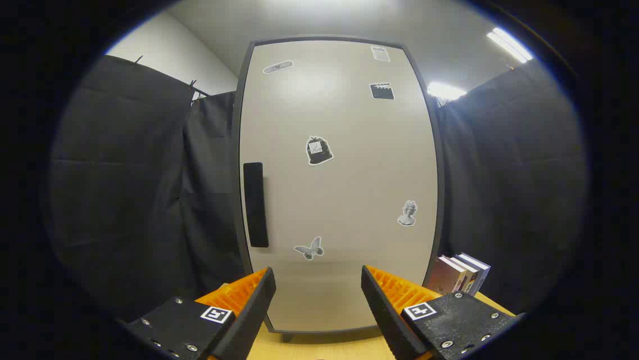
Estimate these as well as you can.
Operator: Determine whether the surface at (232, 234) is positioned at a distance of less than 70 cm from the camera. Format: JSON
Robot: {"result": false}
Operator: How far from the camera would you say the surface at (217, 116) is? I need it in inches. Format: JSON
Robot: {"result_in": 43.2}
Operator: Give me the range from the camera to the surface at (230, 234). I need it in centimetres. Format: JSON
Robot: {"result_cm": 92.7}
